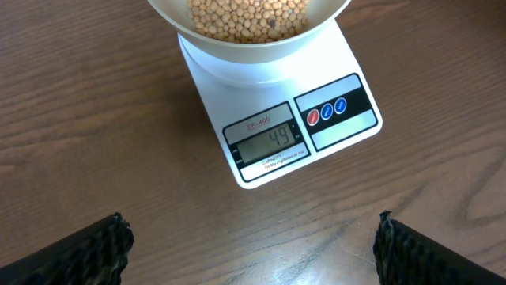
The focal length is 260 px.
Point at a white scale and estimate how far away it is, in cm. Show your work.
Location: (292, 108)
Edge pixels: (209, 115), (352, 55)
Size in pixels = √((352 − 209)² + (115 − 55)²) = 155 px
Real size ≈ 15.0 cm
Depth = focal length × real size ÷ size in pixels = 260 × 15.0 ÷ 155 = 25.2 cm
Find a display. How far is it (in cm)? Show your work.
Location: (277, 138)
Edge pixels: (240, 154), (291, 132)
Size in pixels = √((291 − 240)² + (154 − 132)²) = 56 px
Real size ≈ 5.1 cm
Depth = focal length × real size ÷ size in pixels = 260 × 5.1 ÷ 56 = 23.7 cm
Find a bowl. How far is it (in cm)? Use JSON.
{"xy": [255, 51], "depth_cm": 17.1}
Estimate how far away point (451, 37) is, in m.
0.279
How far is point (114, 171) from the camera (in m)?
0.251
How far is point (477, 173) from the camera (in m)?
0.256
